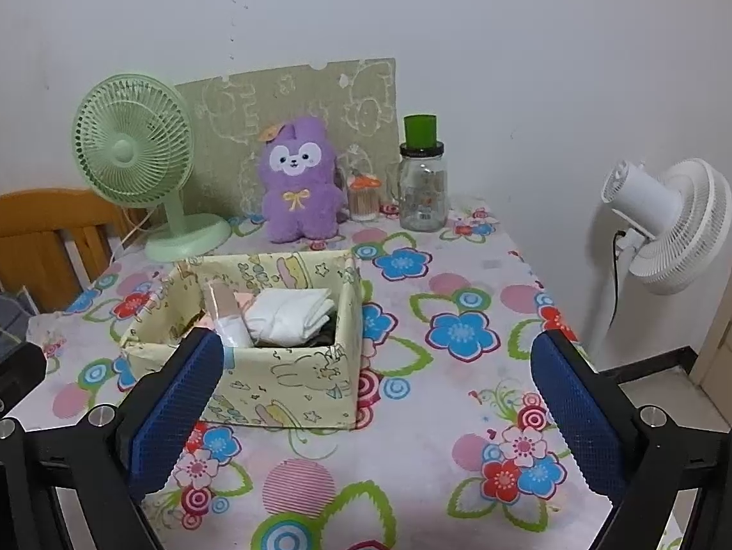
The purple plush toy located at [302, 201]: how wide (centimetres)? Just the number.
12.5
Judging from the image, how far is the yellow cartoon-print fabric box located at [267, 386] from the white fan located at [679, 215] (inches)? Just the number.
29.1
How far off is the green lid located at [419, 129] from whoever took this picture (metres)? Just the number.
0.592
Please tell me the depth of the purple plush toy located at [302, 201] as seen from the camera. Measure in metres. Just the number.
0.631
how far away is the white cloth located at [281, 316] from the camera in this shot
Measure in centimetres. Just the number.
32.4
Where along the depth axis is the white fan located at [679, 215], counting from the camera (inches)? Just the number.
23.0
